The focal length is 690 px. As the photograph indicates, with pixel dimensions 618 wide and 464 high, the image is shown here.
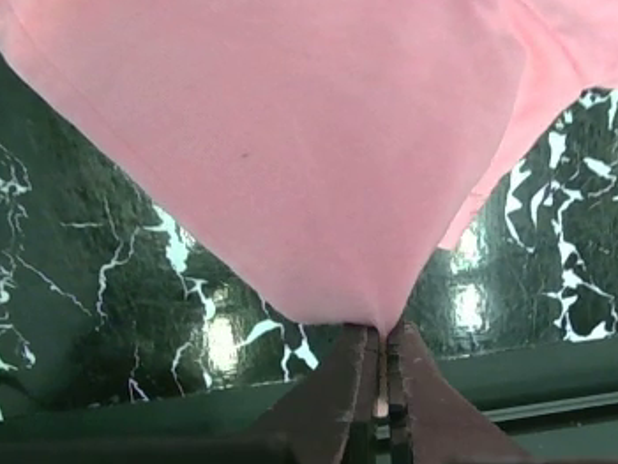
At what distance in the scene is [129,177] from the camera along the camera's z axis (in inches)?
10.77

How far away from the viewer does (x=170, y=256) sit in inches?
11.20

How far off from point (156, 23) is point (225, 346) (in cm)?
13.1

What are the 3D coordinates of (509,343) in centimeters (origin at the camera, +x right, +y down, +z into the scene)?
(8.8, 4.9, 29.3)

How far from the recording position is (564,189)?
0.891ft

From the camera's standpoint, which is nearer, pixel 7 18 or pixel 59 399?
pixel 7 18

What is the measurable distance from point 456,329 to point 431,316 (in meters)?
0.012

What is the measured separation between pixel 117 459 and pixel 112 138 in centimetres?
23.7

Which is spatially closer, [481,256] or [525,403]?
[481,256]

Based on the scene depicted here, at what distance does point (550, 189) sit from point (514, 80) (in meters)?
0.051

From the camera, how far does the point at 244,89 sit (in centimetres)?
24.8

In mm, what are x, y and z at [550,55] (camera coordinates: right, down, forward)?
(89, -66, 248)

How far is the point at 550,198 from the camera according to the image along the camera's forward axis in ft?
0.895

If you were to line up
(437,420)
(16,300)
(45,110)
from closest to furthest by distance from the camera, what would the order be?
(437,420)
(45,110)
(16,300)

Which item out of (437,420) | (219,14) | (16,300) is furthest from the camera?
(16,300)

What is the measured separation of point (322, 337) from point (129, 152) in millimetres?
107

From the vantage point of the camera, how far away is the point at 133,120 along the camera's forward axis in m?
0.254

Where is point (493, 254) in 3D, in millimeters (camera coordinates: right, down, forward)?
(77, 10, 281)

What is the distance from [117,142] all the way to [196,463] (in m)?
0.237

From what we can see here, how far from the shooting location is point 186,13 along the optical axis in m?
0.244

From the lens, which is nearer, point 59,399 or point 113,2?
point 113,2

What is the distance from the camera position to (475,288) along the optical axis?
285 millimetres

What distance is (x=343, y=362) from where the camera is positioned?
4.57 inches
